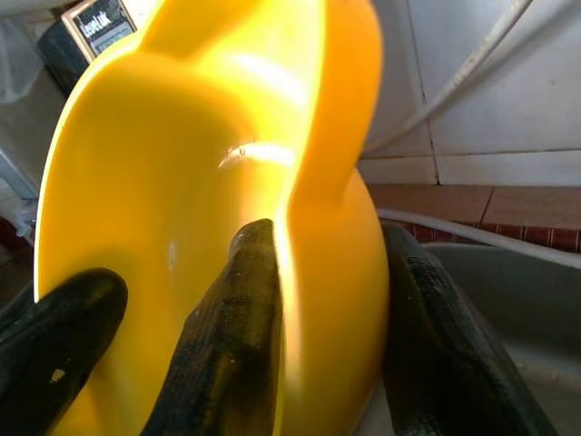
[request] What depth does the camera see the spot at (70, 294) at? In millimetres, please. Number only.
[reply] 119
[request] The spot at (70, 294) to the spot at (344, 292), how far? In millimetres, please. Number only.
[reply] 101
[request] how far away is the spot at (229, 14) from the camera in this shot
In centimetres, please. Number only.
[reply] 7.5
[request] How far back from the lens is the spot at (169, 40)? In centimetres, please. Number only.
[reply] 8.4
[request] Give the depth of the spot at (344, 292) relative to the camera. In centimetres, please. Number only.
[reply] 6.1
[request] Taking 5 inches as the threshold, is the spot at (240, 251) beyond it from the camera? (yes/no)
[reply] no
